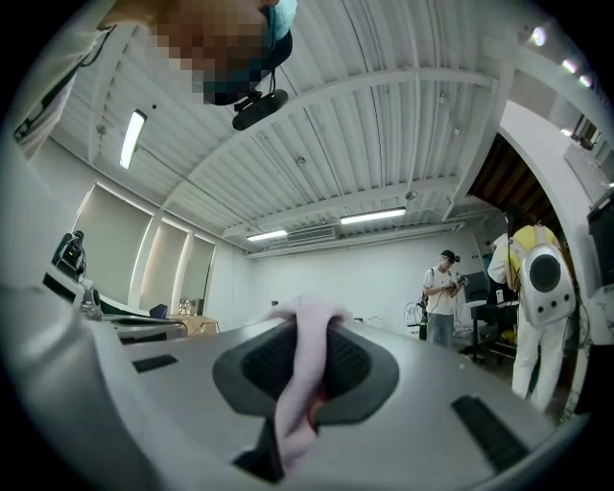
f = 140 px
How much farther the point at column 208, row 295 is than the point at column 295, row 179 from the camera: 1.19m.
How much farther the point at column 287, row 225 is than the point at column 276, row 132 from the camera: 2.18m.
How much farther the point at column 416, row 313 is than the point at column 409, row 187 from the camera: 0.74m.
